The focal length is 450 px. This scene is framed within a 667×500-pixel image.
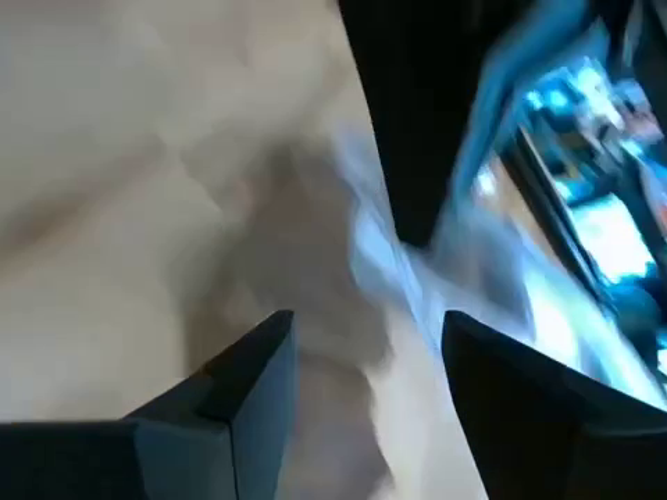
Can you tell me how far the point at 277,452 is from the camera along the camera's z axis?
3.35 inches

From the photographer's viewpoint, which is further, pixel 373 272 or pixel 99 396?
pixel 373 272

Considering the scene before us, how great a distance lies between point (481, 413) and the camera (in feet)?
0.278

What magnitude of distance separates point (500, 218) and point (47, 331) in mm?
427

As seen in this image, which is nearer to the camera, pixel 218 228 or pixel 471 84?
pixel 471 84

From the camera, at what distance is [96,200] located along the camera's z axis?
6.19 inches

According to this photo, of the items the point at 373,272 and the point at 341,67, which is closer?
the point at 373,272

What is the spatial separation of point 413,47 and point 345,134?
7.17 inches

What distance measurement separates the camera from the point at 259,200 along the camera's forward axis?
0.217 metres

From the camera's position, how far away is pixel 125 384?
0.473ft

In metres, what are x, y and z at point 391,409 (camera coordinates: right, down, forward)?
(0.030, 0.084, 0.237)

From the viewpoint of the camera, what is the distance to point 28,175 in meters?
0.143

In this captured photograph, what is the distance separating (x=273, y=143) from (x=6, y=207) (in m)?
0.132

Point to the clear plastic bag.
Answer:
[385, 278]

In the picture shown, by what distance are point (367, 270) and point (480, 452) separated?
6.76 inches

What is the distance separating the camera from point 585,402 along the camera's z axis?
2.48 inches

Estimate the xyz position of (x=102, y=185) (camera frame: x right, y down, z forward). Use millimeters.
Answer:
(-83, -23, 161)

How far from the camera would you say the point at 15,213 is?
0.137 m
